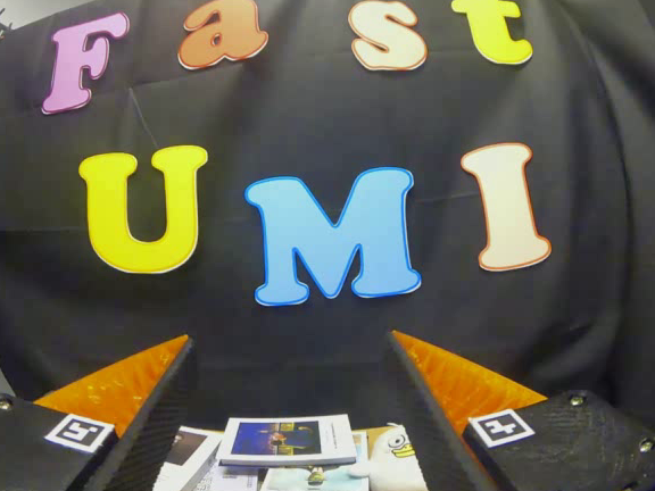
1. How far away from the viewer does the surface at [585, 248] sit?
0.692 m
2. How far away does the surface at [204, 394] sit from the point where this was shot?
0.826 m
3. How far into the scene is the surface at [552, 355], counting from the camera?
0.717 m
